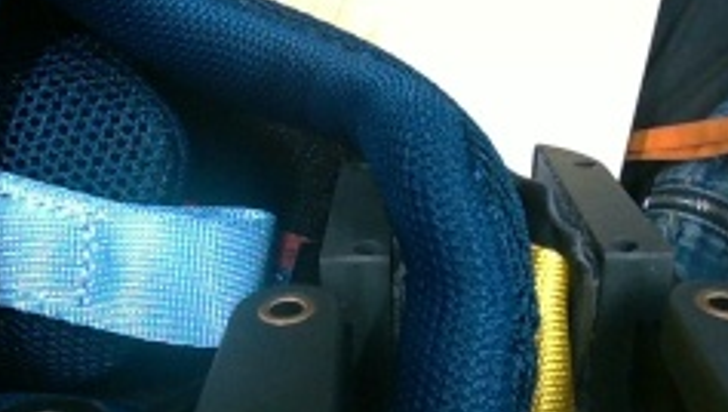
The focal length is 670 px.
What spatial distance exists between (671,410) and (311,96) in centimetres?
6.4

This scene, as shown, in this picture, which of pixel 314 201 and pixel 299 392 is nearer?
pixel 299 392

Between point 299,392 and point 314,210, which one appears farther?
point 314,210

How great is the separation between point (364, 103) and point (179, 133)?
0.038 m

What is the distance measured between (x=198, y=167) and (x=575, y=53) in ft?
0.710

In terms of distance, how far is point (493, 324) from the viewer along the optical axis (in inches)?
3.07

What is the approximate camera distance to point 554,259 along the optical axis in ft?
0.309

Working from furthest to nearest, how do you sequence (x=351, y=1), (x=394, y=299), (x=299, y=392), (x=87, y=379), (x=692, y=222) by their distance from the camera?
(x=692, y=222) → (x=351, y=1) → (x=87, y=379) → (x=394, y=299) → (x=299, y=392)

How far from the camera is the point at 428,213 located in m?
0.083

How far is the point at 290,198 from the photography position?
0.126m

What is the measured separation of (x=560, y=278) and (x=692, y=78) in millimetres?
315

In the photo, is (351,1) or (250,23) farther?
(351,1)

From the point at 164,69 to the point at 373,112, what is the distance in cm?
3.5

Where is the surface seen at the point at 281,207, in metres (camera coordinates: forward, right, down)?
(0.126, -0.015, 0.000)

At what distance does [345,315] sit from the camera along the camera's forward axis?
81 millimetres

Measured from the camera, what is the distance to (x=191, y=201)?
0.409ft

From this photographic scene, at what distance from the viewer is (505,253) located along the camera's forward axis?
0.268ft

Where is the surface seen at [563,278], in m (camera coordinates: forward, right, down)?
(0.093, 0.029, 0.010)

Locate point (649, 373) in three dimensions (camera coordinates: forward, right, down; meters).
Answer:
(0.081, 0.036, 0.021)

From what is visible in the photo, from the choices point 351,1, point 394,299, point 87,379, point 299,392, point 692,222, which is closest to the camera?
point 299,392

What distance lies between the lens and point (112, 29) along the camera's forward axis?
0.101m

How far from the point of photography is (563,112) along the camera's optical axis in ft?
0.947

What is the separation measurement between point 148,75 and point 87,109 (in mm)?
12
